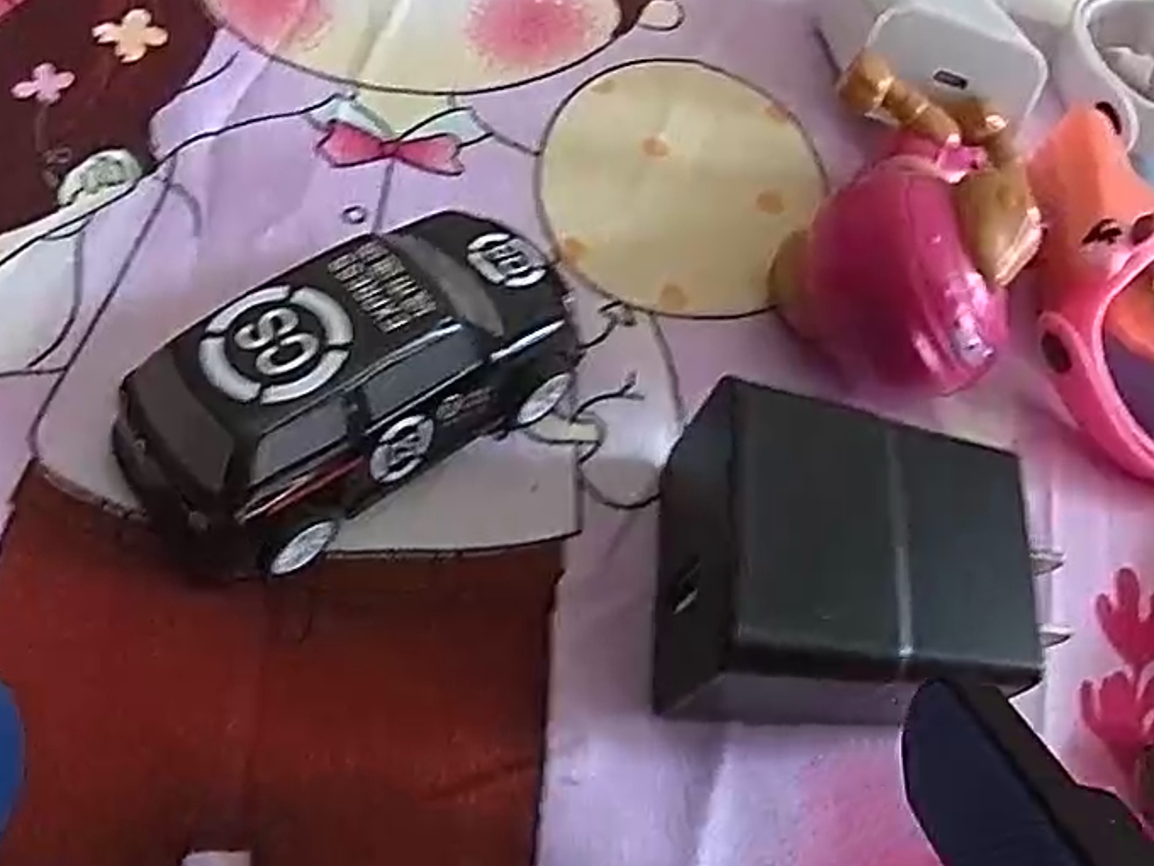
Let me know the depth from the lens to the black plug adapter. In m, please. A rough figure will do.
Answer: 0.13 m
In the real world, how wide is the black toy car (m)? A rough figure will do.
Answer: 0.03 m
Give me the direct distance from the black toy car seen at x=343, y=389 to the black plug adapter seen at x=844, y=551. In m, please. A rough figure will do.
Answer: 0.07 m
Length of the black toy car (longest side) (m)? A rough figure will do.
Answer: 0.07 m
